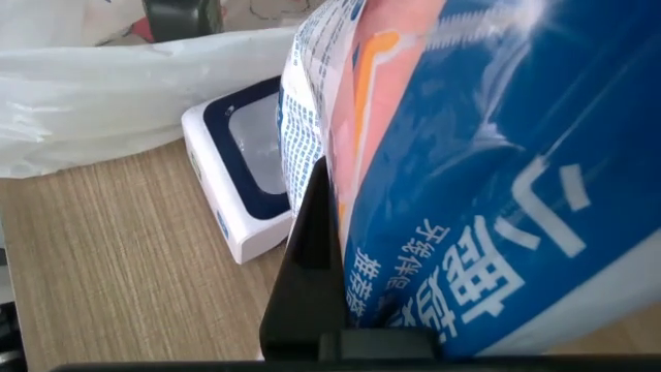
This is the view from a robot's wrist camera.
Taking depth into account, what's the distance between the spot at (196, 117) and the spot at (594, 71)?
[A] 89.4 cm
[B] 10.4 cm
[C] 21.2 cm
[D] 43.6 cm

C

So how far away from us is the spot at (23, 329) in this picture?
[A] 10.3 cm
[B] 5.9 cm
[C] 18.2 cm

C

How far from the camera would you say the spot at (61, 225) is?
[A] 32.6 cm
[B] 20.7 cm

B

